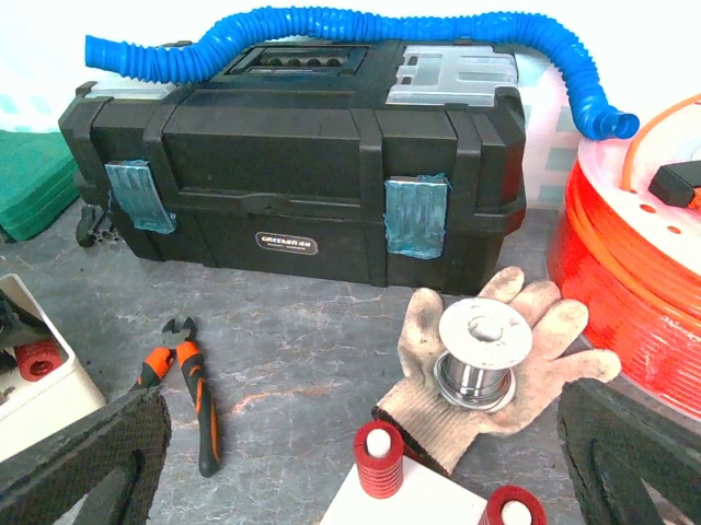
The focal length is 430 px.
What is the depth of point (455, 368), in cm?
31.7
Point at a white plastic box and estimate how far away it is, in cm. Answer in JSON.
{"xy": [42, 407], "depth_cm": 29.7}
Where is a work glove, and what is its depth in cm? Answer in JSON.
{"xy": [439, 431], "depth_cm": 30.2}
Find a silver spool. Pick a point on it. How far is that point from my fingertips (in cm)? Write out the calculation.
Where the fingertips would meet: at (351, 407), depth ≈ 9.6 cm
Silver spool: at (485, 336), depth ≈ 29.9 cm
Ahead = object depth - fingertip depth = 29.9 - 9.6 = 20.3 cm
Right of the fingertips ≈ 9.7 cm
Down from the fingertips ≈ 2.0 cm
Total distance = √(ahead² + right² + down²) = √(20.3² + 9.7² + 2.0²) = 22.6 cm
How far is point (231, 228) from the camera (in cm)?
40.1
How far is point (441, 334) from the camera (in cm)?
30.2
